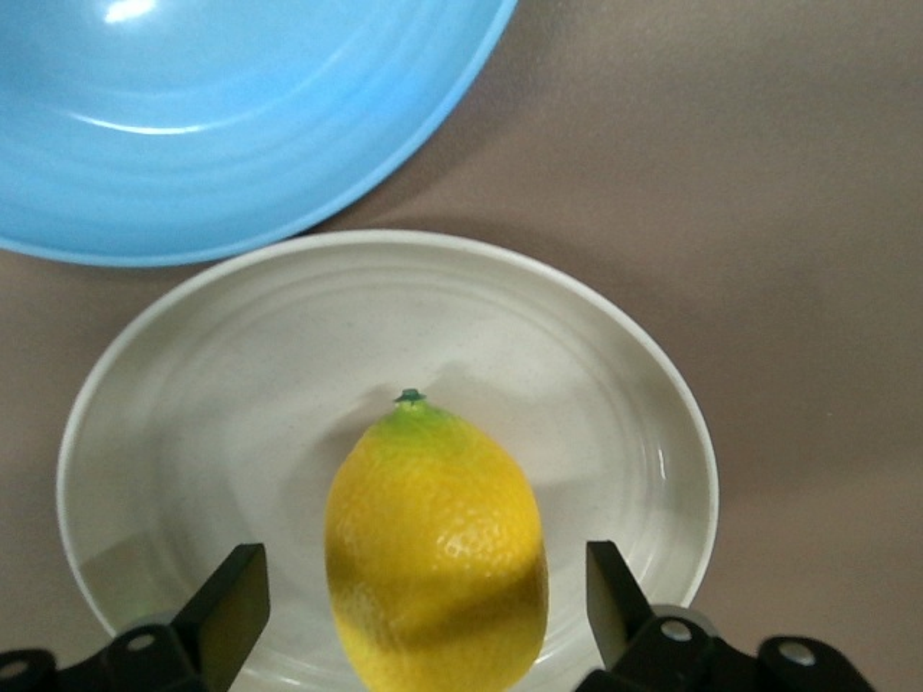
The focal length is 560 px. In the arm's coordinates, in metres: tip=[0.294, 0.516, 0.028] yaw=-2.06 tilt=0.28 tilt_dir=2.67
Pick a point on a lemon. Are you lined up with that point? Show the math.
Lemon: pixel (434, 557)
Going straight down, the gripper lands at: (428, 551)
Error right in the picture: about 0.004 m
Error up in the picture: about 0.025 m
Picture right, in the arm's axes = (cos(yaw), sin(yaw)) = (cos(-2.06), sin(-2.06)) = (-0.470, -0.883)
Picture up, in the arm's axes = (-sin(yaw), cos(yaw)) = (0.883, -0.470)
Move = error right * picture right + error up * picture up = 0.004 * (-0.470, -0.883) + 0.025 * (0.883, -0.470) = (0.020, -0.015) m
Target = tip + move = (0.294, 0.516) + (0.020, -0.015) = (0.314, 0.501) m
Length of the move = sqrt(0.020^2 + (-0.015)^2) = 0.025 m
Lined up (within 0.02 m)? 0.025 >= 0.02, so no
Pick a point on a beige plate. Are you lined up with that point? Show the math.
Beige plate: pixel (188, 389)
Going straight down, the gripper lands at: (428, 551)
Error right in the picture: about -0.068 m
Error up in the picture: about 0.047 m
Picture right, in the arm's axes = (cos(yaw), sin(yaw)) = (cos(-2.06), sin(-2.06)) = (-0.470, -0.883)
Picture up, in the arm's axes = (-sin(yaw), cos(yaw)) = (0.883, -0.470)
Move = error right * picture right + error up * picture up = -0.068 * (-0.470, -0.883) + 0.047 * (0.883, -0.470) = (0.073, 0.038) m
Target = tip + move = (0.294, 0.516) + (0.073, 0.038) = (0.367, 0.554) m
Length of the move = sqrt(0.073^2 + 0.038^2) = 0.082 m
Lined up (within 0.02 m)? 0.082 >= 0.02, so no
